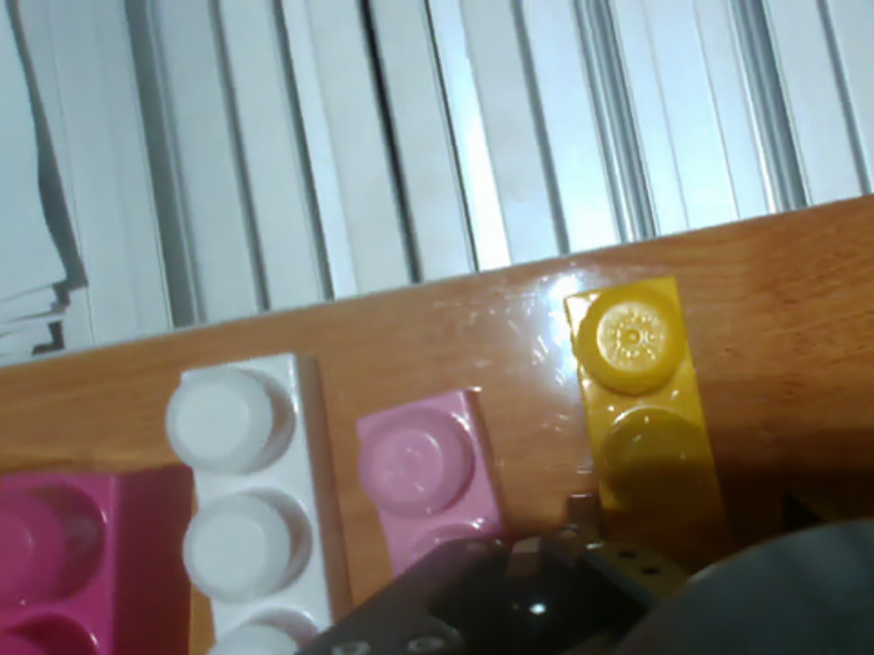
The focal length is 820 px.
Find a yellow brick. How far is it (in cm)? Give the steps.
Pixel: (632, 348)
Endpoints: (590, 435), (701, 413)
Size in the image = sqrt((701 - 590)^2 + (435 - 413)^2) = 113 px
Physical size ≈ 3.0 cm
Distance = focal length * physical size / size in the image = 820 * 3.0 / 113 = 21.8 cm
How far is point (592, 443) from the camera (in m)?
0.215
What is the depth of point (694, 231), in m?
0.241
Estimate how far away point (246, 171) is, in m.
0.250
